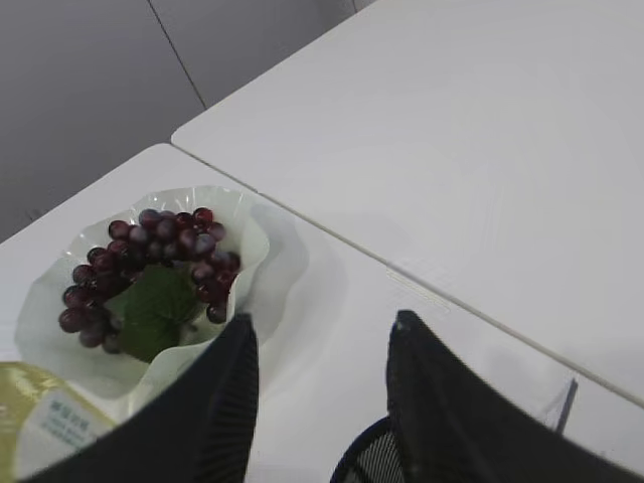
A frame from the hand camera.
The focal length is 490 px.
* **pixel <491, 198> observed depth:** 426mm
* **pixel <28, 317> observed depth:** 415mm
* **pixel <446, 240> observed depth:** 406mm
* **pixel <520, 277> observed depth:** 358mm
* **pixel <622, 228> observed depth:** 362mm
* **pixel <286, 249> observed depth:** 461mm
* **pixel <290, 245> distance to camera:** 463mm
